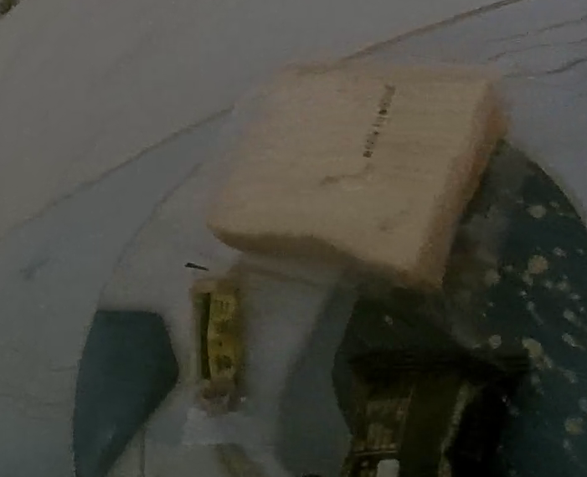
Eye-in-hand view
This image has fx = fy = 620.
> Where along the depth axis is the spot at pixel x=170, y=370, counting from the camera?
26.5 cm
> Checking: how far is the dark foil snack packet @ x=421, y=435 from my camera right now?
13.4 cm
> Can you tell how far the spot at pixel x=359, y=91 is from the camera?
23.5 cm
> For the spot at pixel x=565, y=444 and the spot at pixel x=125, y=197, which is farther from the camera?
the spot at pixel x=125, y=197
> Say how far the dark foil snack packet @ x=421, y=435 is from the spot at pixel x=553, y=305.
8.3 cm
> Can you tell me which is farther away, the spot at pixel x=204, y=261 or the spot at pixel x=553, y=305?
the spot at pixel x=204, y=261
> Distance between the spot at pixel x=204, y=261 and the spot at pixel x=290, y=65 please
10.7 cm
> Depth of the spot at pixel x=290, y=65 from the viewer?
30.7 cm
